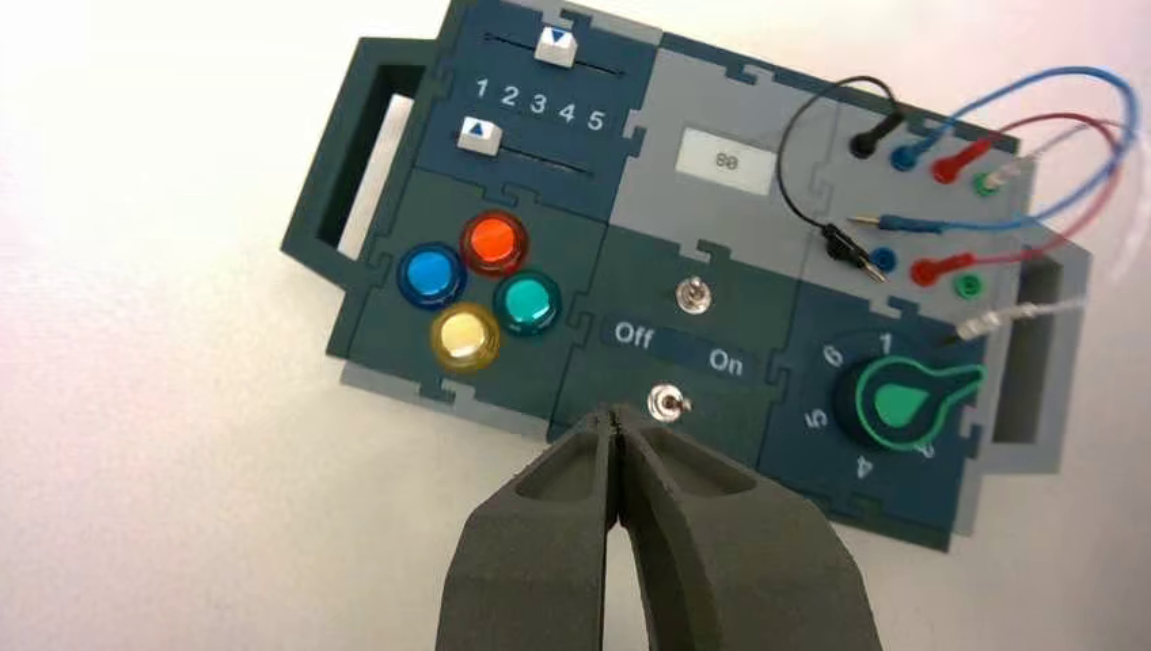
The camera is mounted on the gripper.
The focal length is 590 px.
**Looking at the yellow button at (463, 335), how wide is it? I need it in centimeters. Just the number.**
3.2

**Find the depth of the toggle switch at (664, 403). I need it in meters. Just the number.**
0.278

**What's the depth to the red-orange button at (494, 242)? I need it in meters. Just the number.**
0.277

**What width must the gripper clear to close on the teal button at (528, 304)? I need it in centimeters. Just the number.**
3.1

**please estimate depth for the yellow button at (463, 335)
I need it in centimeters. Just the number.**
27.0

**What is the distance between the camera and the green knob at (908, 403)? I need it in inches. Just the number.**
10.4

